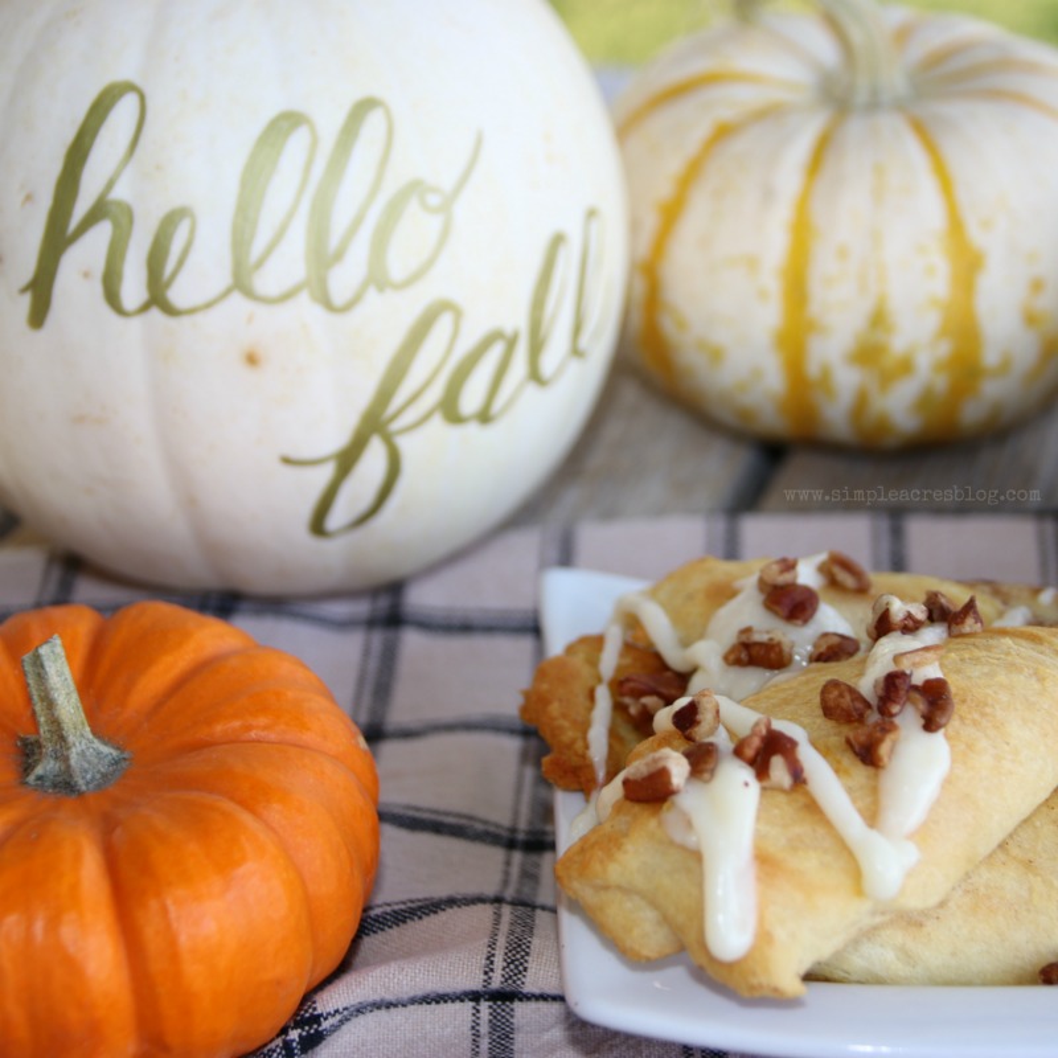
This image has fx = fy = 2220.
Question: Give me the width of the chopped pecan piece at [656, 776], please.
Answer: 0.8 cm

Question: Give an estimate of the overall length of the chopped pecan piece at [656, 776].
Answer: 1.1 cm

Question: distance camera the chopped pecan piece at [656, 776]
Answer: 35.4 cm

